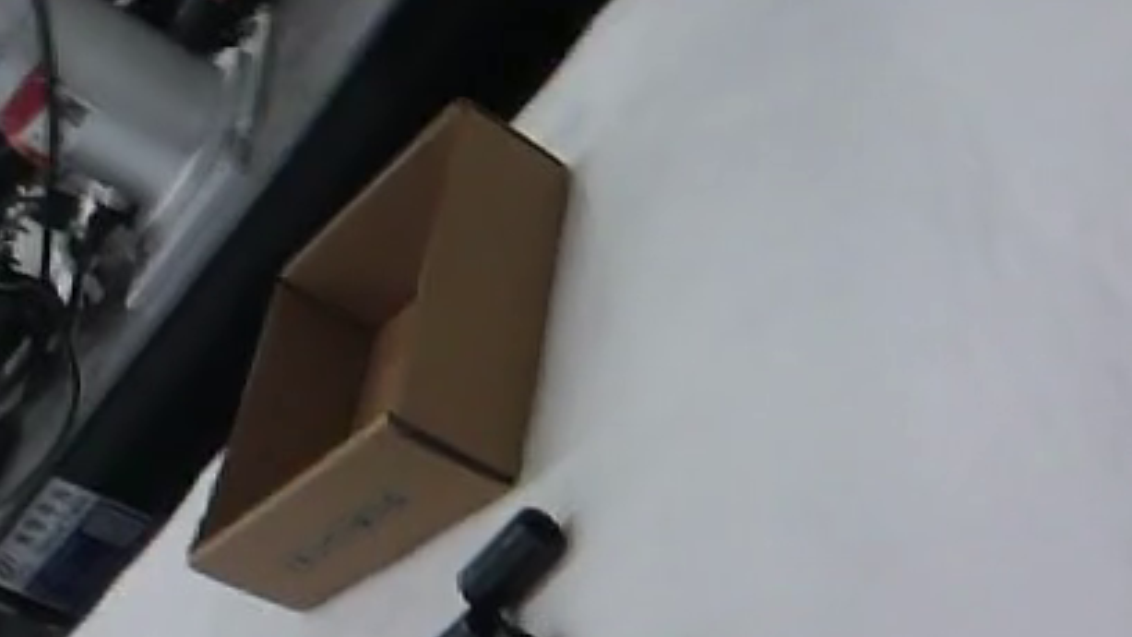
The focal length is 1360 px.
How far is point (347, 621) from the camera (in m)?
0.537
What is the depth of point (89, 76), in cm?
78.5
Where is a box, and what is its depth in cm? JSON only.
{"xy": [435, 328], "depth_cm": 47.3}
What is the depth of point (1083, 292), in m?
0.303
